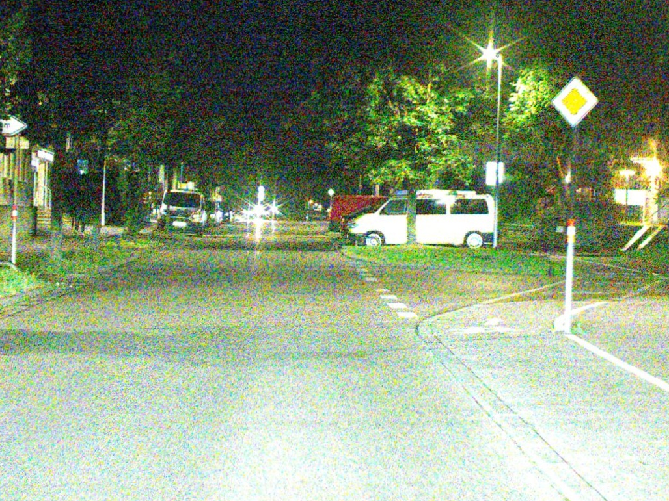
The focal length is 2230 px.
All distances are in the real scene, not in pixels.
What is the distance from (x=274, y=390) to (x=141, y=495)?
22.0ft

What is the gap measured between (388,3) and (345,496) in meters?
60.6

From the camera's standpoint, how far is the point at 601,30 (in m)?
62.1

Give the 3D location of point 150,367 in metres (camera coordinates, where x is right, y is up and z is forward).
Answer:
(-1.72, -1.08, 20.76)

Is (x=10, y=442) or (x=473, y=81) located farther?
(x=473, y=81)

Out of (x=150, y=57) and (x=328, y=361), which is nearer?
(x=328, y=361)

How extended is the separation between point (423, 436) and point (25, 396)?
4100 millimetres

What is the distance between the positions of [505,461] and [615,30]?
49.6m

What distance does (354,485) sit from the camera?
12237mm

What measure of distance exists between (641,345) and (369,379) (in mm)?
5512

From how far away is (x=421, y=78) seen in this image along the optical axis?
6962 centimetres

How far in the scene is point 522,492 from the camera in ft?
39.3

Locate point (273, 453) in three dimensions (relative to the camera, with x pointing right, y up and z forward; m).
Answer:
(-0.37, -1.24, 13.69)

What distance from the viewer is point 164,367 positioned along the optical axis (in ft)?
68.3

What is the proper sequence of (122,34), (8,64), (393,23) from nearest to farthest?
(8,64), (122,34), (393,23)

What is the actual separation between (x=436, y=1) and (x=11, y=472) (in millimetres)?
57158

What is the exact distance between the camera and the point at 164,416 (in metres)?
16.0

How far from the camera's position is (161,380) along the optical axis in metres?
19.3

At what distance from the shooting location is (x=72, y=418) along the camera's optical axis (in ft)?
52.0

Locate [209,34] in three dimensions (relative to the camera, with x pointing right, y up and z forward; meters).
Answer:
(-3.31, 5.72, 59.21)

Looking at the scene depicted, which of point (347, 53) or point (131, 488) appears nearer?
point (131, 488)

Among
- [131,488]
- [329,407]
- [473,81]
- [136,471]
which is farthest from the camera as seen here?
[473,81]

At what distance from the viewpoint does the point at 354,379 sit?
769 inches
